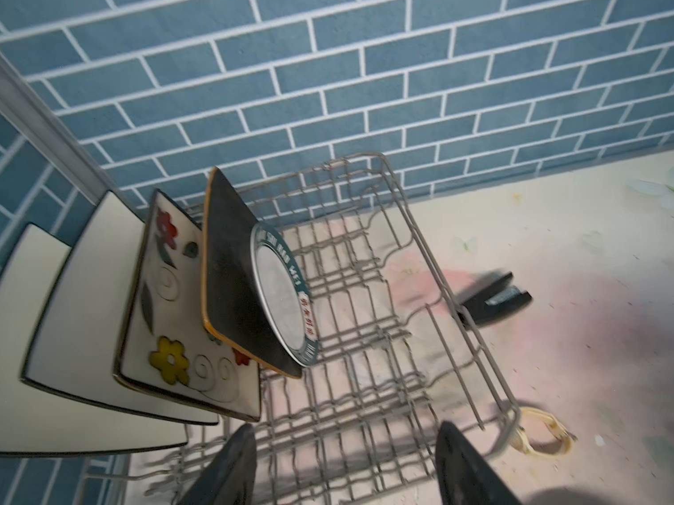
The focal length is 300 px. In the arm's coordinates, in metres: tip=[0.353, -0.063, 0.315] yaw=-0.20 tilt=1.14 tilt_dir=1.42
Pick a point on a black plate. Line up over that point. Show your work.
Black plate: at (228, 285)
Where the gripper would land: (376, 485)
Offset right in the picture ≈ -0.135 m
Offset up in the picture ≈ 0.149 m
Picture right, in the arm's axes = (cos(yaw), sin(yaw)) = (cos(-0.20), sin(-0.20)) = (0.980, -0.199)
Picture up, in the arm's axes = (-sin(yaw), cos(yaw)) = (0.199, 0.980)
Move = offset right · picture right + offset up · picture up = -0.135 · (0.980, -0.199) + 0.149 · (0.199, 0.980) = (-0.103, 0.173) m
Goal = tip + move = (0.353, -0.063) + (-0.103, 0.173) = (0.250, 0.110) m
Distance to move = √((-0.103)² + 0.173²) = 0.201 m
Lined up before the move (within 0.02 m)? 0.201 ≥ 0.02, so no
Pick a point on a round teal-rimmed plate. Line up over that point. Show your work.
Round teal-rimmed plate: at (282, 300)
Where the gripper would land: (376, 485)
Offset right in the picture ≈ -0.106 m
Offset up in the picture ≈ 0.177 m
Picture right, in the arm's axes = (cos(yaw), sin(yaw)) = (cos(-0.20), sin(-0.20)) = (0.980, -0.199)
Picture up, in the arm's axes = (-sin(yaw), cos(yaw)) = (0.199, 0.980)
Move = offset right · picture right + offset up · picture up = -0.106 · (0.980, -0.199) + 0.177 · (0.199, 0.980) = (-0.069, 0.195) m
Goal = tip + move = (0.353, -0.063) + (-0.069, 0.195) = (0.284, 0.132) m
Distance to move = √((-0.069)² + 0.195²) = 0.207 m
Lined up before the move (within 0.02 m)? 0.207 ≥ 0.02, so no
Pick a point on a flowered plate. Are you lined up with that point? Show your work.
Flowered plate: at (169, 304)
Where the gripper would land: (376, 485)
Offset right in the picture ≈ -0.193 m
Offset up in the picture ≈ 0.132 m
Picture right, in the arm's axes = (cos(yaw), sin(yaw)) = (cos(-0.20), sin(-0.20)) = (0.980, -0.199)
Picture up, in the arm's axes = (-sin(yaw), cos(yaw)) = (0.199, 0.980)
Move = offset right · picture right + offset up · picture up = -0.193 · (0.980, -0.199) + 0.132 · (0.199, 0.980) = (-0.163, 0.168) m
Goal = tip + move = (0.353, -0.063) + (-0.163, 0.168) = (0.190, 0.105) m
Distance to move = √((-0.163)² + 0.168²) = 0.234 m
Lined up (within 0.02 m)? 0.234 ≥ 0.02, so no
